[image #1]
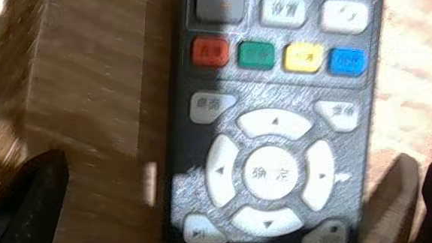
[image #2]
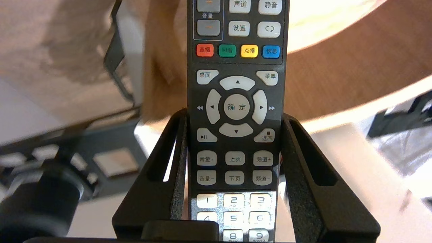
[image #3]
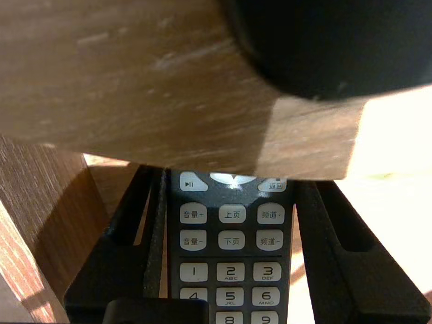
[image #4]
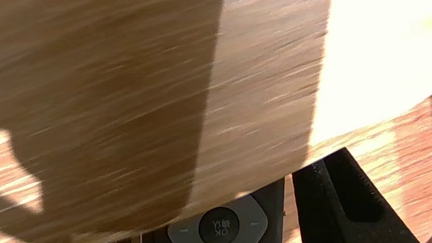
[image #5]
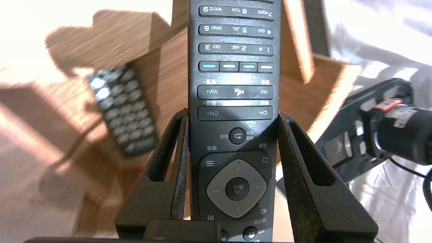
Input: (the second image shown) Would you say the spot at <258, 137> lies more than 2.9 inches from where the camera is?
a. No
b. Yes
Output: b
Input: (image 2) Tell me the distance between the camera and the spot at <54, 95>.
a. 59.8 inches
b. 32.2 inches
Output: b
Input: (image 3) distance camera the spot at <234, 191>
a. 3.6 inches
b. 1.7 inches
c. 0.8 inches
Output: a
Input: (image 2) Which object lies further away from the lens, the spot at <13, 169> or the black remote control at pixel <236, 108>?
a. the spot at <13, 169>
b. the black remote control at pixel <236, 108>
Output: a
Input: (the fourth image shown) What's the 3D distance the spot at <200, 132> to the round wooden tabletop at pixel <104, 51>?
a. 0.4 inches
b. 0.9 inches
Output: b
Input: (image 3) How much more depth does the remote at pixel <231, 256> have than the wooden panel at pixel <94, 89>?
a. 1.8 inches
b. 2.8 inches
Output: a
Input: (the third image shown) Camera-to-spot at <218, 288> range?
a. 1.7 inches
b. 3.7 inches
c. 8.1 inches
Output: b
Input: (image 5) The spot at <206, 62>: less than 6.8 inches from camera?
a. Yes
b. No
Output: a
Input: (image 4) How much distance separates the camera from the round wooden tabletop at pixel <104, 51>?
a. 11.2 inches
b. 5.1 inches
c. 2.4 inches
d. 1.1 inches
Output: c
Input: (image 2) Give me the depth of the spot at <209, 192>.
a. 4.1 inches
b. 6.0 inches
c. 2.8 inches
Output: a
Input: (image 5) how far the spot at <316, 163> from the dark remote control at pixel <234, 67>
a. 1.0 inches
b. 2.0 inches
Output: b
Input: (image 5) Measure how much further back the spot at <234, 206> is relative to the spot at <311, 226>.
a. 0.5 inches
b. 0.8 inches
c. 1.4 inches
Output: c
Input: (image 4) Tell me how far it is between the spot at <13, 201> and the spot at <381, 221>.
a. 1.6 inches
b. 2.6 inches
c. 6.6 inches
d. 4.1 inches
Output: b
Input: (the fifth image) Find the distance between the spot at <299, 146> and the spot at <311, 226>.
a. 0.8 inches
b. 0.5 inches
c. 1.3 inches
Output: c
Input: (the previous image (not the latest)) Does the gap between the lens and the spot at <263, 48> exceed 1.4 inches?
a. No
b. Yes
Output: b
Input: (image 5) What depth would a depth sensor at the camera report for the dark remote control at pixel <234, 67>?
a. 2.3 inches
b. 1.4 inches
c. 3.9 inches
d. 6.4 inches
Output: c
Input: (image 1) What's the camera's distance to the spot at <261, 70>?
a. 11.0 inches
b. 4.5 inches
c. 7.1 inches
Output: b
